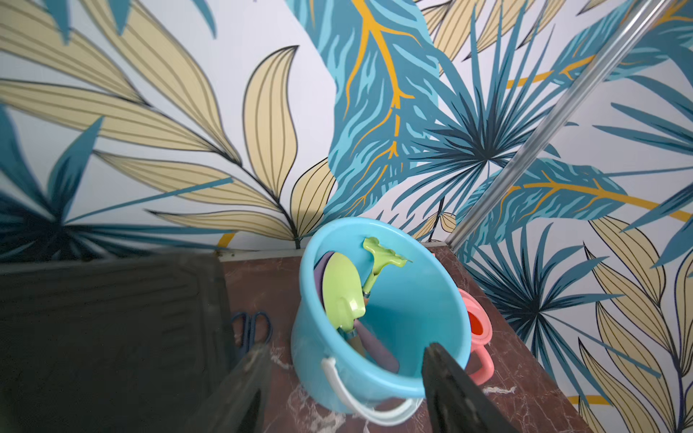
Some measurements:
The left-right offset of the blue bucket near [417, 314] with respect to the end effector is 0.11 metres right.
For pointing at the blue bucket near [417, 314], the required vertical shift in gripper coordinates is down.
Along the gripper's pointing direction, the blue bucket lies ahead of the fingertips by 0.20 metres.
